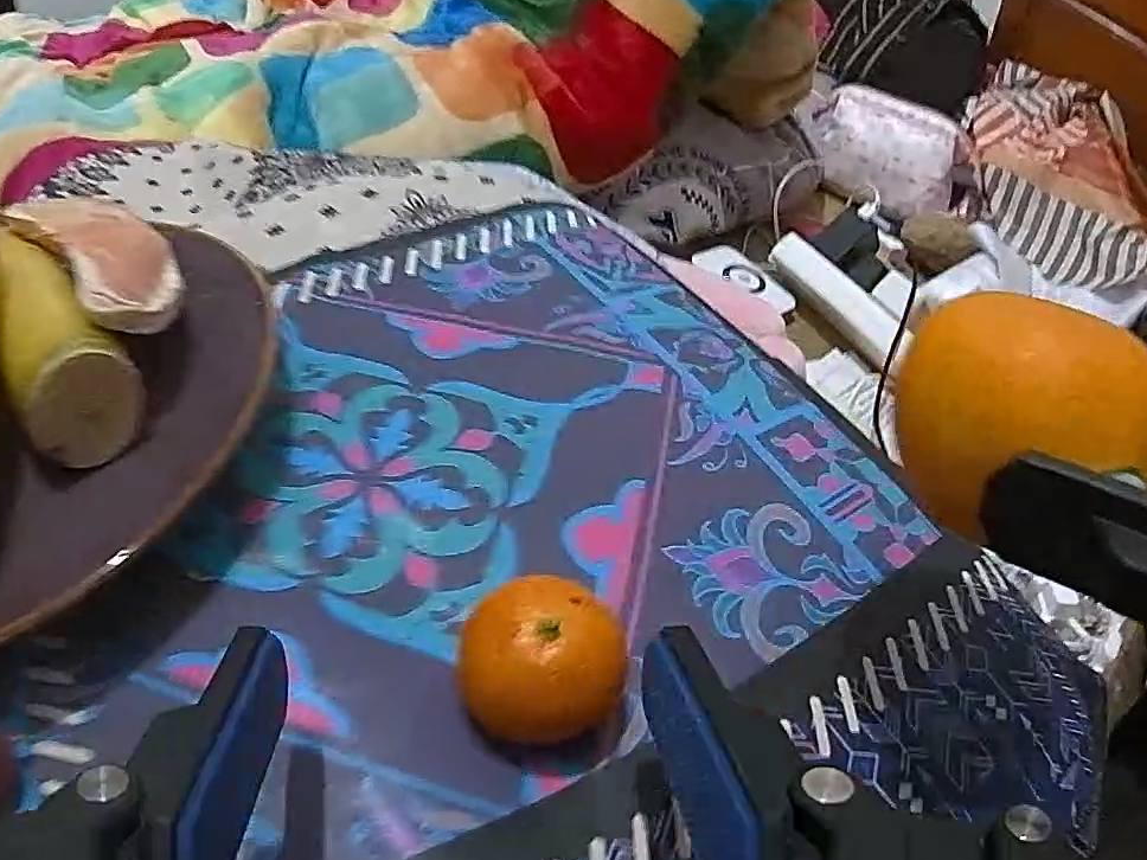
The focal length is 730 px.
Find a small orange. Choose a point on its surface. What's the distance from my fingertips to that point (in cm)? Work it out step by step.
Where the fingertips would meet: at (465, 646), depth ≈ 13.1 cm
Small orange: at (539, 652), depth ≈ 12.8 cm
Forward = object depth - fingertip depth = 12.8 - 13.1 = -0.3 cm
Right of the fingertips ≈ 1.3 cm
Down from the fingertips ≈ 0.1 cm
Straight-line distance = √(forward² + right² + down²) = √((-0.3)² + 1.3² + 0.1²) = 1.3 cm
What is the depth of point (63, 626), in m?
0.150
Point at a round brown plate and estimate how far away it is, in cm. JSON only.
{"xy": [52, 528], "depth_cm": 16.2}
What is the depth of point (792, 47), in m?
0.569
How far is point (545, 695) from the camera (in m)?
0.127
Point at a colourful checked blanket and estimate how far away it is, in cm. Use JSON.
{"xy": [539, 37], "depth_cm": 58.3}
